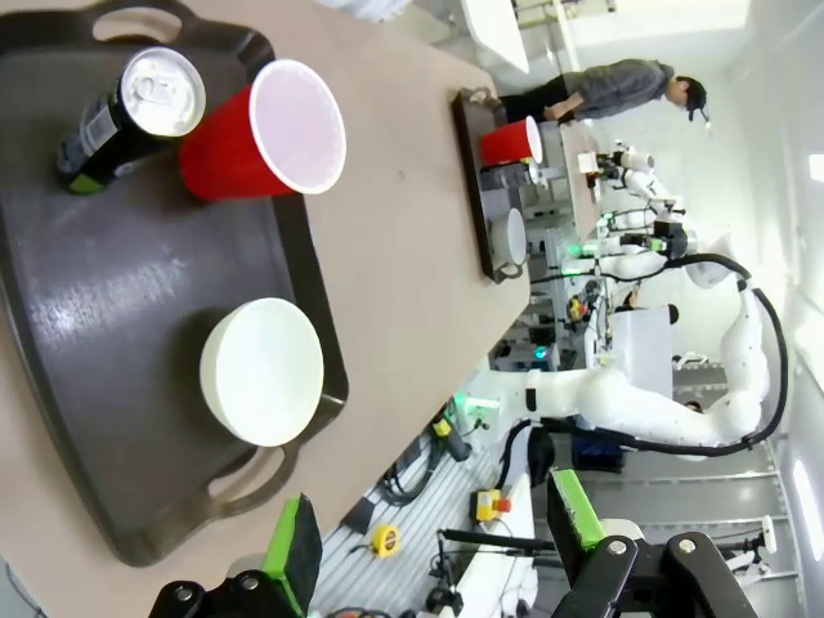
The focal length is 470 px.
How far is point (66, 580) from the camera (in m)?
0.228
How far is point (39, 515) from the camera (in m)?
0.223
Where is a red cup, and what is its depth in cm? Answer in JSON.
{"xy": [255, 153], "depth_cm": 28.4}
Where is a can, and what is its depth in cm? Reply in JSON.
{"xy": [156, 102], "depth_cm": 19.7}
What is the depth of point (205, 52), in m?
0.344
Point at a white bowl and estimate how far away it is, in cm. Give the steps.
Pixel: (262, 361)
Opposite edges: (262, 299), (262, 444)
Size in pixels = 444 - 299 = 145 px
Actual size ≈ 11.6 cm
Depth = focal length × actual size / size in pixels = 470 × 11.6 / 145 = 37.6 cm
